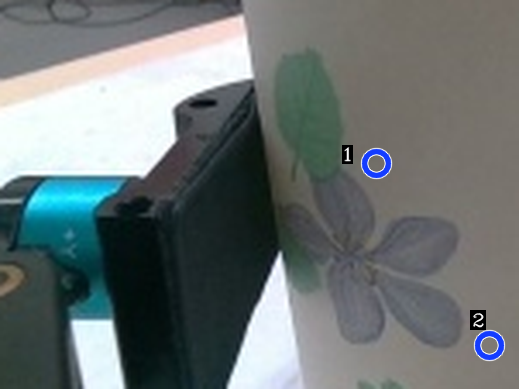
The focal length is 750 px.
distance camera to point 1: 7 cm
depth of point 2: 8 cm
